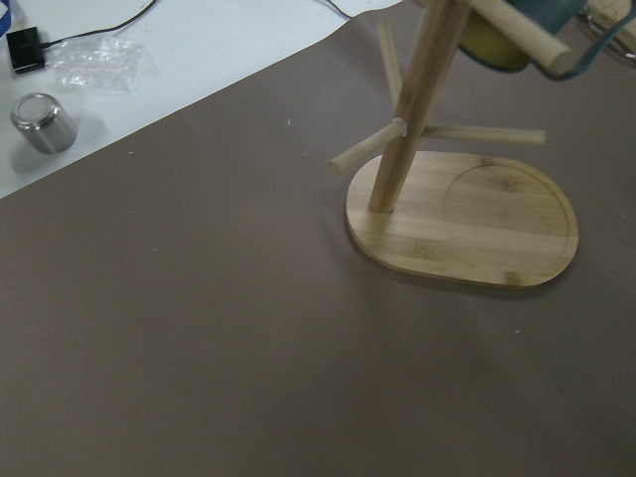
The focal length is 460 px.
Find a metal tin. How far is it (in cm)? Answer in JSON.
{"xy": [43, 121], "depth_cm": 53.2}
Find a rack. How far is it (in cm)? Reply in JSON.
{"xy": [457, 219], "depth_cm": 43.5}
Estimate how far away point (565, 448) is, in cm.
36.5
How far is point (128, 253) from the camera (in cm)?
41.7
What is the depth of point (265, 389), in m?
0.38
